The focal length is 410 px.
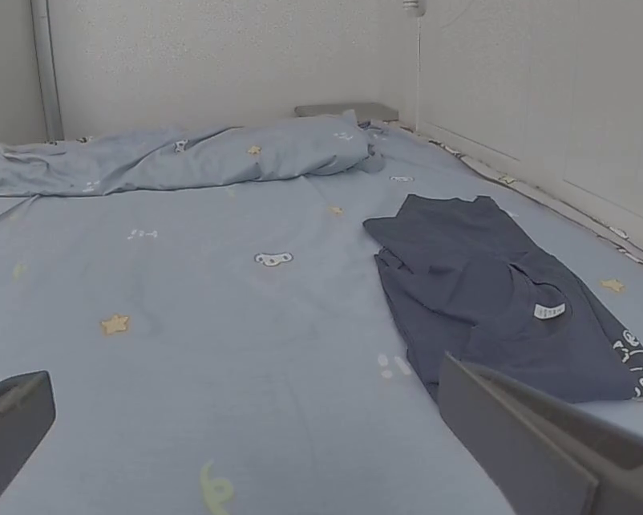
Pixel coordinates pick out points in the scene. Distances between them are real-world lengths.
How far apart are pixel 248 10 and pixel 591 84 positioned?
58.19 inches

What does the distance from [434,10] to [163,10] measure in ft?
3.865

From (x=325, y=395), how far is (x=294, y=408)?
3.1 cm

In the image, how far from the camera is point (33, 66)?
142.3cm

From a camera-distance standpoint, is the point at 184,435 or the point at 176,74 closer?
the point at 184,435

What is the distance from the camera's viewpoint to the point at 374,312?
1.589ft

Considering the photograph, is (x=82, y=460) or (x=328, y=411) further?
(x=328, y=411)

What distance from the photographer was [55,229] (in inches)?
24.79

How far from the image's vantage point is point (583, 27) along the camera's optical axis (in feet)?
2.011

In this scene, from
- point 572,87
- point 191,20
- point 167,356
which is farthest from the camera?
point 191,20

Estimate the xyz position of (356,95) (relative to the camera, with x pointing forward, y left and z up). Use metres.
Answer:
(1.887, -0.184, 0.752)

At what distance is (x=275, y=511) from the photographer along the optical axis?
0.882ft

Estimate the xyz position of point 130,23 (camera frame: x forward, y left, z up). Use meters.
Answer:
(1.507, 0.827, 1.020)

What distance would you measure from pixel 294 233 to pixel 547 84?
0.577 m

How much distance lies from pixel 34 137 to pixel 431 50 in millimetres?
1644

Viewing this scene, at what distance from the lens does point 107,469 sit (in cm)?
27.6

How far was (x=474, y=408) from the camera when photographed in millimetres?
93

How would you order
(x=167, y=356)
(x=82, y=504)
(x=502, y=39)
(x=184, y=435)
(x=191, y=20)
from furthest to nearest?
1. (x=191, y=20)
2. (x=502, y=39)
3. (x=167, y=356)
4. (x=184, y=435)
5. (x=82, y=504)

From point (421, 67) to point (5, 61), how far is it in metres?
1.572

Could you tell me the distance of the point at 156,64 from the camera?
162.2cm

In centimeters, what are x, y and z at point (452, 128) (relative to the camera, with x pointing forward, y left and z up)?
(113.6, -38.0, 34.8)

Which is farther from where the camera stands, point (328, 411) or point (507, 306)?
point (507, 306)

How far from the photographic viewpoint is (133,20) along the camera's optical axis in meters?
1.504
